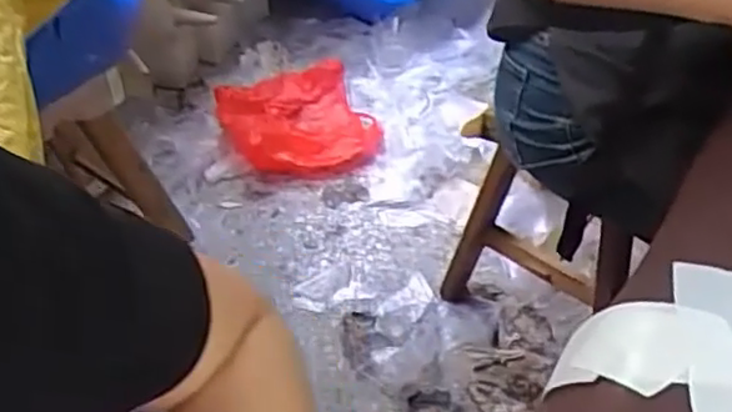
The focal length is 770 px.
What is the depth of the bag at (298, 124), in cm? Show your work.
Endpoints: (233, 150), (371, 115)
Actual size ≈ 28.3 cm
Size in the image = √((371 - 233)² + (150 - 115)²) = 142 px
Distance = focal length × actual size / size in the image = 770 × 28.3 / 142 = 153.5 cm
